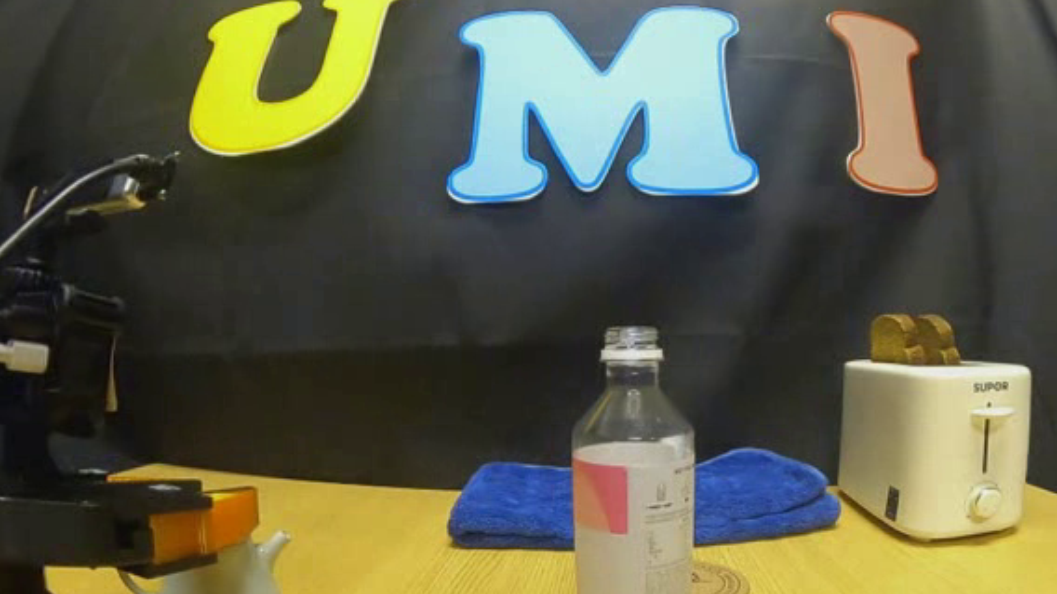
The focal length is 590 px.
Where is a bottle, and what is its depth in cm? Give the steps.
Position in the image: (631, 518)
Edges: (572, 503), (693, 503)
Size in the image = 693 - 572 = 121 px
Actual size ≈ 5.4 cm
Distance from the camera = focal length · actual size / size in the image = 590 · 5.4 / 121 = 26.3 cm
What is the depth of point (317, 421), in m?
0.64
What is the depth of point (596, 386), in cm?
65.2
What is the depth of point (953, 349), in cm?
48.8
